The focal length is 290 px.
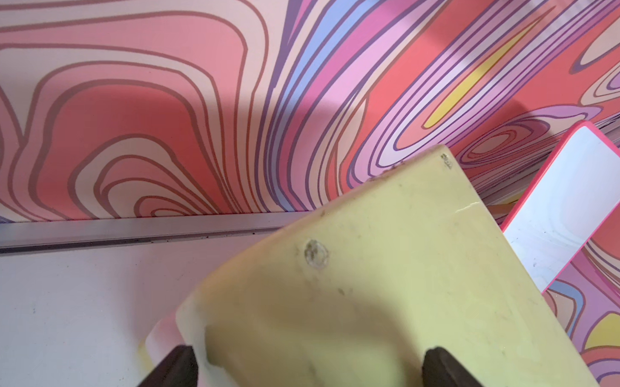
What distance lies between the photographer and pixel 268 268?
0.312 ft

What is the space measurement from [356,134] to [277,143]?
0.091m

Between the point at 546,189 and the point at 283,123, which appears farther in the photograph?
the point at 546,189

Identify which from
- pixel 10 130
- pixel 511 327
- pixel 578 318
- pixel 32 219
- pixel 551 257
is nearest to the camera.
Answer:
pixel 511 327

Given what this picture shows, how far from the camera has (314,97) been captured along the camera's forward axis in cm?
25.0

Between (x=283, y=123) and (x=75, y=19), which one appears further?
(x=283, y=123)

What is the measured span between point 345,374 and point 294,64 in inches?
7.58

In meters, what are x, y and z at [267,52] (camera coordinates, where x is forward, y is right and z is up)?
(0.200, -0.029, 0.090)

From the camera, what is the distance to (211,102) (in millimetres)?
218

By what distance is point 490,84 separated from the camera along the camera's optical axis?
0.321m

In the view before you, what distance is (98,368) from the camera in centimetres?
22.3

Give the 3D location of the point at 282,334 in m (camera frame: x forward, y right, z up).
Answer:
(0.090, -0.009, -0.042)

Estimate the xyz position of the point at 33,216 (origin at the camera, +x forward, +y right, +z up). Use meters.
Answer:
(0.252, -0.239, -0.019)

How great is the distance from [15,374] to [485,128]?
21.53 inches

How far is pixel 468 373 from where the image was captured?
0.079m

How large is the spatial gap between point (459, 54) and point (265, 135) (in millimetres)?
193

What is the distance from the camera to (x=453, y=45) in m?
0.252

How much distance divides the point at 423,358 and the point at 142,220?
296 millimetres

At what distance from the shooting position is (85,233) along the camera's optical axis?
27.2 cm

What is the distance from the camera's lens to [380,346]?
0.322 feet

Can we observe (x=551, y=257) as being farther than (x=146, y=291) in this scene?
Yes

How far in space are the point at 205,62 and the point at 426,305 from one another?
185 mm

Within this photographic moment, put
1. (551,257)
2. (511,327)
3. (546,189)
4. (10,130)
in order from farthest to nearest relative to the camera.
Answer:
(551,257) → (546,189) → (10,130) → (511,327)
